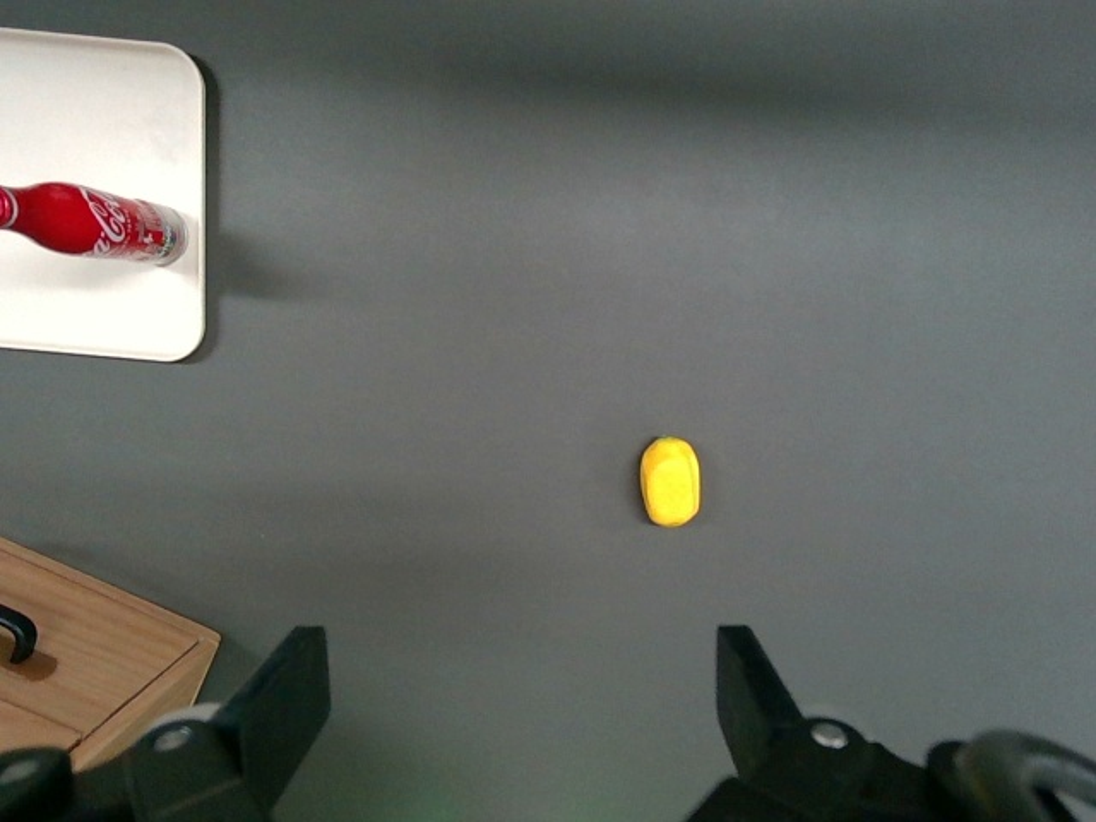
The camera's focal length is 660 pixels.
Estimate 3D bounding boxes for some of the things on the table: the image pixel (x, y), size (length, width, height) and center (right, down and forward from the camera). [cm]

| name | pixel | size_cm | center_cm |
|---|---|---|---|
| yellow computer mouse | [670, 487] | [7.5, 4.9, 4.1] | [10.8, 6.0, 58.9] |

